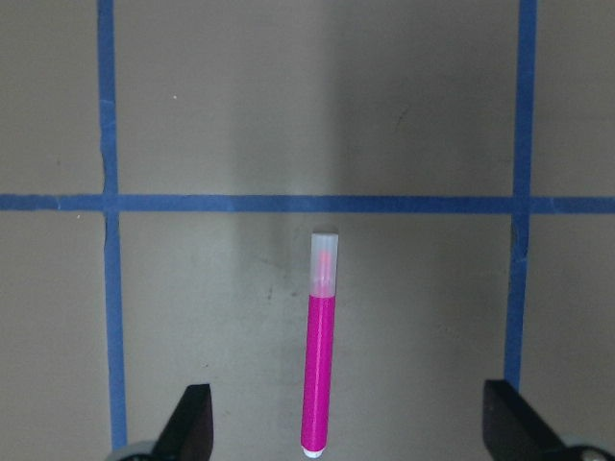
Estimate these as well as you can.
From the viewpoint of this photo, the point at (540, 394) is 27.2 cm away.
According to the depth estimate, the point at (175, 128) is 26.1 cm from the camera.
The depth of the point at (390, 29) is 25.1 cm.
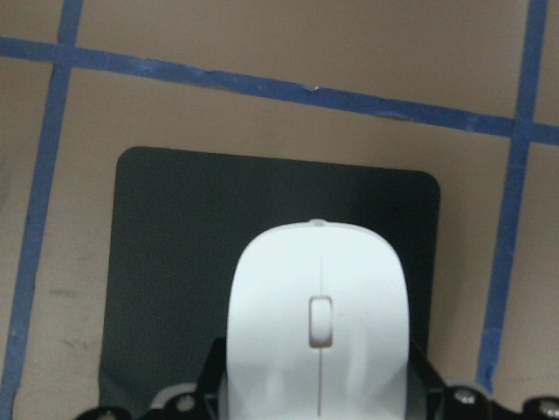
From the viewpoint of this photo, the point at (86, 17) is 20.6 cm away.
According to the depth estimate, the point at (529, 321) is 20.8 cm from the camera.
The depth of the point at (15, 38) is 20.7 cm.
